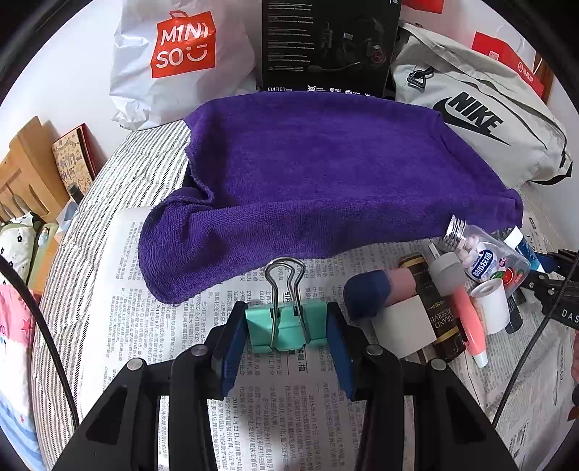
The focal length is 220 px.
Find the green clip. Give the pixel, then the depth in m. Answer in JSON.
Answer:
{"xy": [286, 324], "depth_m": 0.106}

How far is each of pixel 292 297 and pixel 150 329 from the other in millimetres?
92

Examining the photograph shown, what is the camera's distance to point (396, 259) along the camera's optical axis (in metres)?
0.146

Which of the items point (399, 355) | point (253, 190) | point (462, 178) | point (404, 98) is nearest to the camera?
point (399, 355)

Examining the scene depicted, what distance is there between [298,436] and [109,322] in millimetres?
139

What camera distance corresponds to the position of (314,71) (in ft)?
0.872

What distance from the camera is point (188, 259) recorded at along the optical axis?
0.376 ft

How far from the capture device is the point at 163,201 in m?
0.113

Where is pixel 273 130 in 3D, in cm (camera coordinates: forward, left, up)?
(22.6, 1.4, 13.7)

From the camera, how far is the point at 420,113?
0.804 ft

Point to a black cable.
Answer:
(54,348)

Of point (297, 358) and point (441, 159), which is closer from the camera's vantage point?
point (297, 358)

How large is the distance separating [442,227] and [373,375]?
14.1 centimetres

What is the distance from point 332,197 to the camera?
0.170 m

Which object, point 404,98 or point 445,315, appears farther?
point 404,98

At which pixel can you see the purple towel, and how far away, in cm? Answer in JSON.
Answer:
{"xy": [308, 174], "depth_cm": 18.4}

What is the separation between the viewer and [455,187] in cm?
19.0

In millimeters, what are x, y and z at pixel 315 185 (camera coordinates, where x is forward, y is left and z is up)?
(177, -24, 55)

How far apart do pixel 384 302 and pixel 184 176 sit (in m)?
0.147

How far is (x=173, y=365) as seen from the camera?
62 mm
